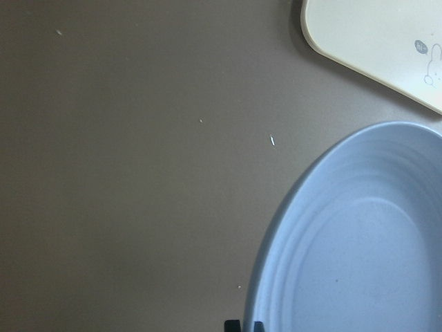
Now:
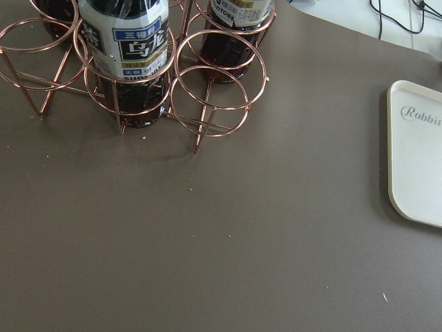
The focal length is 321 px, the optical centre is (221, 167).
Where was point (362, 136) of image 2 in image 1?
out of view
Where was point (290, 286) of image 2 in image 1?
[91, 64]
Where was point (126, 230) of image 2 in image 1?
out of view
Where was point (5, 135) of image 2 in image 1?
out of view
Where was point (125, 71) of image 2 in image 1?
out of view
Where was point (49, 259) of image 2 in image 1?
out of view
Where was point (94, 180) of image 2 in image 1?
out of view
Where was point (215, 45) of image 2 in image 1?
out of view
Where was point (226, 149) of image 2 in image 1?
out of view
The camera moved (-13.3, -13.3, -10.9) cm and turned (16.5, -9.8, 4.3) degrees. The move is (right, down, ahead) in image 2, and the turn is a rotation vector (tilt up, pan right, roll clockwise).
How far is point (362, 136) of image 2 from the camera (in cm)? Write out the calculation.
Match in image 1: out of view, so can't triangulate
Depth by eye: about 46.3 cm
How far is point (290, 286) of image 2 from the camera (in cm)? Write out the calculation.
Match in image 1: (91, 64)
Lens distortion: small
Without the rotation = (91, 64) rotated by (-16.5, 9.8, -4.3) degrees = (152, 170)
Parallax in x = 152 - 290 = -138 px
Pixels from centre = 152 - 221 = -69 px
Depth = (focal length * move right - pixels from centre * move ahead) / parallax = (321 * (-13.3) - (-69) * (-10.9)) / (-138) = (-4269.3 - 752.1) / (-138) = -5021.4 / (-138) = 36.4 cm
